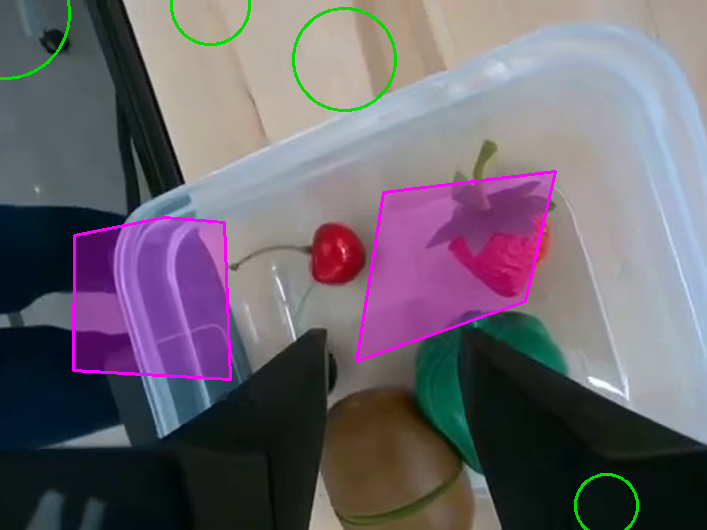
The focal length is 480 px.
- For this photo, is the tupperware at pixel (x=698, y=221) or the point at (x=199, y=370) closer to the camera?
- the tupperware at pixel (x=698, y=221)
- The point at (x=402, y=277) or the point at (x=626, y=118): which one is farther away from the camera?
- the point at (x=402, y=277)
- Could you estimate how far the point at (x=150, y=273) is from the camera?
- 16.5cm
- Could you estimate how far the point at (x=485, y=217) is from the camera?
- 15.6cm
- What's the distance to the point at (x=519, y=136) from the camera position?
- 17.3cm
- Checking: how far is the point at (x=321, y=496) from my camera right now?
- 21.7cm
